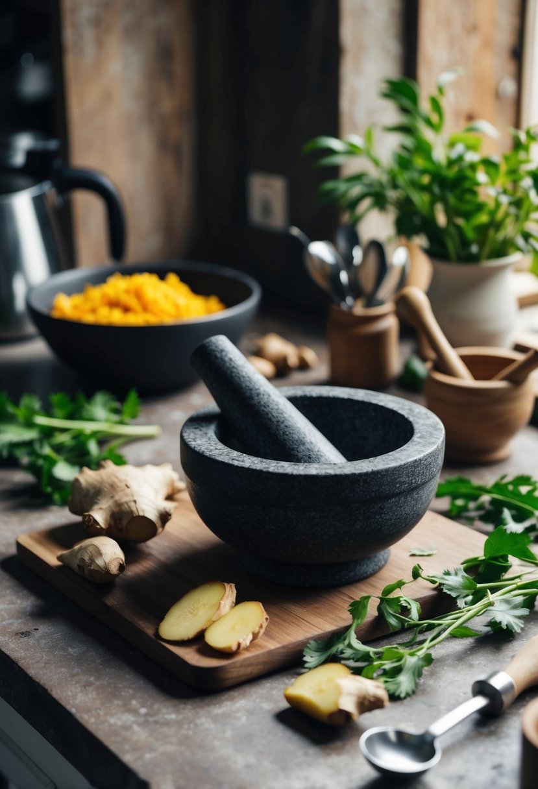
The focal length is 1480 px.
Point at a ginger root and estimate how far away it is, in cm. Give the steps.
Position in the image: (124, 499)
Opposite edges: (69, 501), (183, 488)
Span in the image = sqrt((183 - 69)^2 + (501 - 488)^2) = 115 px
Real span ≈ 8.0 cm
Distance = focal length * real span / span in the image = 1480 * 8.0 / 115 = 103.0 cm
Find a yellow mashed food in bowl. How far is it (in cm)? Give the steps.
Position in the image: (135, 300)
Opposite edges: (54, 303), (219, 299)
Span in the image = sqrt((219 - 54)^2 + (303 - 299)^2) = 165 px
Real span ≈ 15.2 cm
Distance = focal length * real span / span in the image = 1480 * 15.2 / 165 = 136.3 cm
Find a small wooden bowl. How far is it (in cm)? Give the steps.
Position in the image: (480, 405)
Opposite edges: (474, 462), (486, 347)
Span in the image = sqrt((486 - 474)^2 + (462 - 347)^2) = 116 px
Real span ≈ 9.2 cm
Distance = focal length * real span / span in the image = 1480 * 9.2 / 116 = 117.4 cm
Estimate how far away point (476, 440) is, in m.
1.167
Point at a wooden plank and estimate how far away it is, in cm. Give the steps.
Position in the image: (219, 563)
Opposite edges: (30, 566), (478, 551)
Span in the image = sqrt((478 - 30)^2 + (566 - 551)^2) = 448 px
Real span ≈ 29.2 cm
Distance = focal length * real span / span in the image = 1480 * 29.2 / 448 = 96.5 cm
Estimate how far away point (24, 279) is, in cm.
149.4
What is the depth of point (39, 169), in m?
1.523
